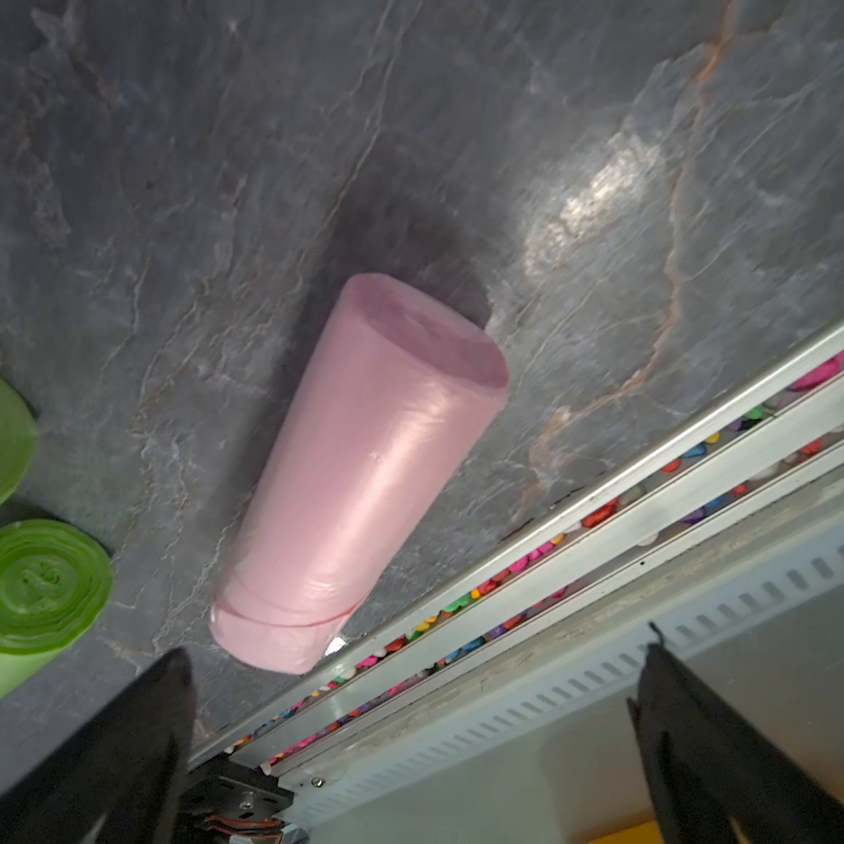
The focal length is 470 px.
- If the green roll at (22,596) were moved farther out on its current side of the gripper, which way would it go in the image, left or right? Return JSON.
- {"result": "left"}
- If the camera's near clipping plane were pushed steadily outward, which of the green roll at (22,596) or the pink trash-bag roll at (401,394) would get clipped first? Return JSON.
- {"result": "the pink trash-bag roll"}
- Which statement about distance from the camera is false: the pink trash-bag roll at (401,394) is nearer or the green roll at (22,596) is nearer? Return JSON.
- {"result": "the green roll is nearer"}
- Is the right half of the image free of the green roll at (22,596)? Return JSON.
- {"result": "yes"}
